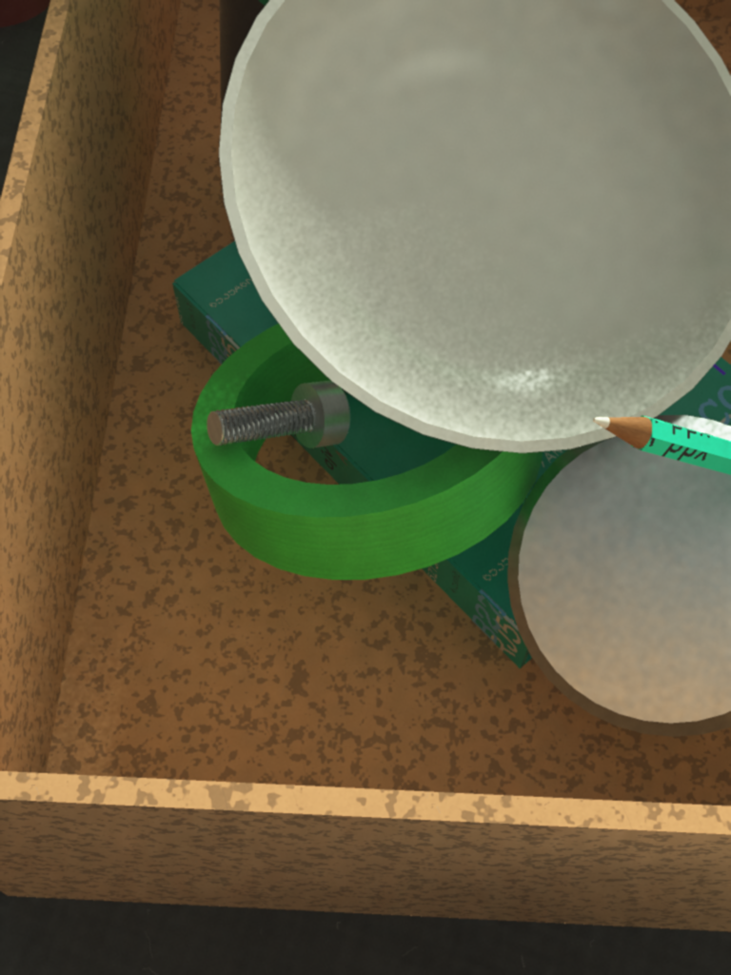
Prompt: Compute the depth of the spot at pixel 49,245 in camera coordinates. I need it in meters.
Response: Around 0.334 m.

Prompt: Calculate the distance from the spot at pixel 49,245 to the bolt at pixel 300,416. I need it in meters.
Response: My estimate is 0.085 m.

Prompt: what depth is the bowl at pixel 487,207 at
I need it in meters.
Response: Its depth is about 0.341 m.

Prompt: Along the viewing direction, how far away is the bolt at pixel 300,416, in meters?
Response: Estimated at 0.340 m.

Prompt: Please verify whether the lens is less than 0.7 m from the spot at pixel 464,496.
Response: yes

